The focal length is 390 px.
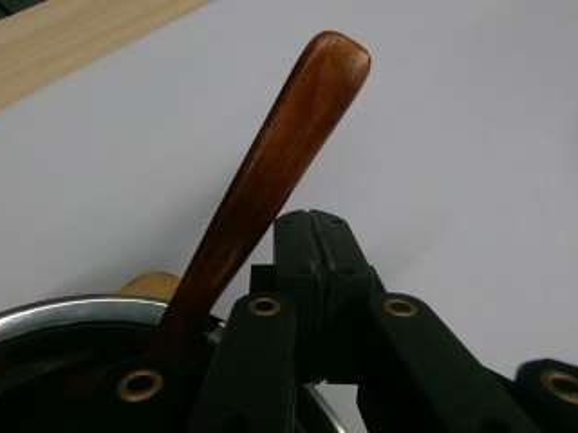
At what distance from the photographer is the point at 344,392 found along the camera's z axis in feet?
0.419

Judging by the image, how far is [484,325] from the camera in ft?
0.526

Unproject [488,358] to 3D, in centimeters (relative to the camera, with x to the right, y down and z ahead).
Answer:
(7.7, 5.5, 15.4)

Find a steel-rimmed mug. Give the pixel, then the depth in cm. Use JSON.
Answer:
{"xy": [26, 325], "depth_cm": 7.8}

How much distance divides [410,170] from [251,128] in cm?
8.0

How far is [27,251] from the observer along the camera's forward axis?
151 mm

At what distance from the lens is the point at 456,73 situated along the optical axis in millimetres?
228

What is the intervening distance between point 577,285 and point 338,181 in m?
0.112

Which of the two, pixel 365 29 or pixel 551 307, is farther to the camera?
pixel 365 29

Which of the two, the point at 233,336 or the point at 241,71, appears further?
the point at 241,71

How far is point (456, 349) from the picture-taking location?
62 millimetres

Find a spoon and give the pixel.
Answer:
[279,154]

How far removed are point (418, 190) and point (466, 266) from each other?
0.132ft

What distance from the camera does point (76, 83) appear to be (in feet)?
0.631

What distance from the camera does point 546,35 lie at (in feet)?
0.834

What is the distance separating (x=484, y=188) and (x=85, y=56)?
0.761 ft

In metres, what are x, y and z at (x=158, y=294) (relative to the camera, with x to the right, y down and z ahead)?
(-0.049, 0.030, 0.146)

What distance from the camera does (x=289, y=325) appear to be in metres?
0.066

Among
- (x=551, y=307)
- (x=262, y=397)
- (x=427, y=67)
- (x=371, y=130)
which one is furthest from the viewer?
(x=427, y=67)
